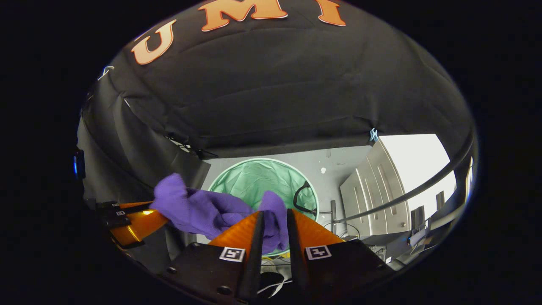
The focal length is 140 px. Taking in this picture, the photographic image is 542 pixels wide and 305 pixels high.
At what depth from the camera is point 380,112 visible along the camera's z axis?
2.736ft

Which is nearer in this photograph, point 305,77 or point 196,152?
point 305,77

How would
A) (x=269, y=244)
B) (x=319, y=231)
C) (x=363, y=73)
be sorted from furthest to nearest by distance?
(x=363, y=73) → (x=269, y=244) → (x=319, y=231)

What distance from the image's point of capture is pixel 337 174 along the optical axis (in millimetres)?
1164

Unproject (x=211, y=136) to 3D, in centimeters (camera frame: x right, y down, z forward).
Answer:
(-46.1, -16.7, 96.1)

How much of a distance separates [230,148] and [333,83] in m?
0.990

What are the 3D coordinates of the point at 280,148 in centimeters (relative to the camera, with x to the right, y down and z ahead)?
(8.1, -7.0, 121.9)

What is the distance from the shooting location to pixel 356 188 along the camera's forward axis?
0.699 metres

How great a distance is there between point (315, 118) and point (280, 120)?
264mm

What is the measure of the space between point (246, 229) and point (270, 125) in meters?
0.907

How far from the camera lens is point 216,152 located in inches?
45.07

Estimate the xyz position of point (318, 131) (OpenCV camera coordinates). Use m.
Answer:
(0.387, -0.227, 1.061)

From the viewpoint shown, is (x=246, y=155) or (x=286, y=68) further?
(x=246, y=155)

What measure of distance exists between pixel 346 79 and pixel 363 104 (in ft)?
1.021

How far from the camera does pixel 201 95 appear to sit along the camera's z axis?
2.042 ft

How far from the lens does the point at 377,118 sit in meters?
0.897

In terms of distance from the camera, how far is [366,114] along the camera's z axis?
86.5 cm

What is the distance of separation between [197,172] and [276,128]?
31.99 inches

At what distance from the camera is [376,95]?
0.681 meters

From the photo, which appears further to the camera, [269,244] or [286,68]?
[286,68]

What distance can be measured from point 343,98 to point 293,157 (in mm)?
791

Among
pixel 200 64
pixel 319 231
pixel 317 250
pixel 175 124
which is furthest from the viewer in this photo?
pixel 175 124

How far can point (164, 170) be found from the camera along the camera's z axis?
2.518ft
